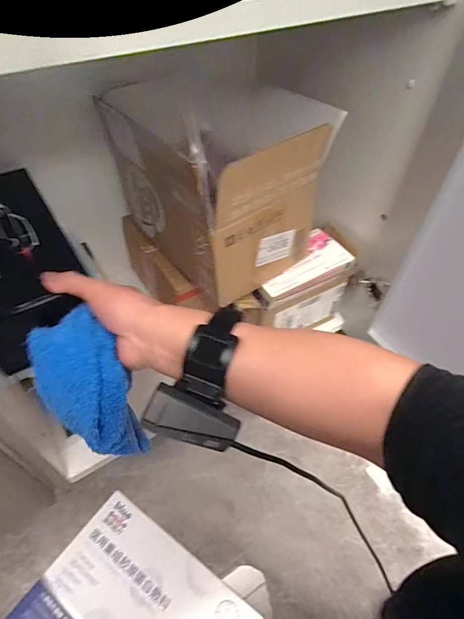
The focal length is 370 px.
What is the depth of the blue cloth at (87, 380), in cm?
33.8
